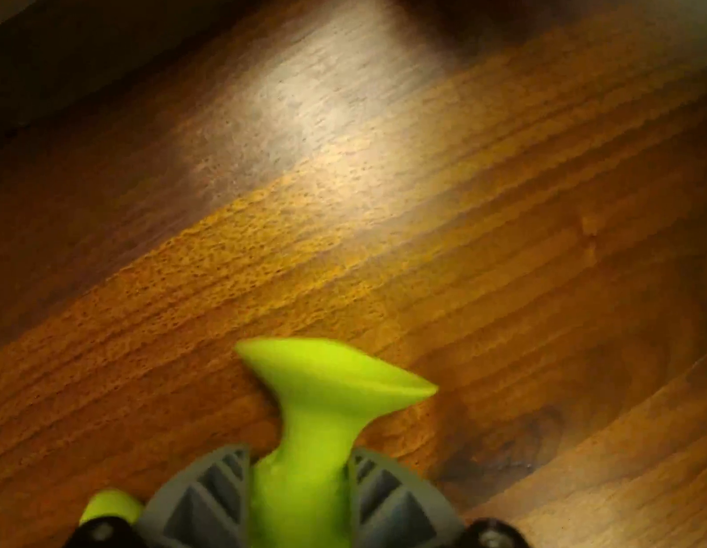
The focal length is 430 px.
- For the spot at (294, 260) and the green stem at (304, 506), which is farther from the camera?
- The spot at (294, 260)
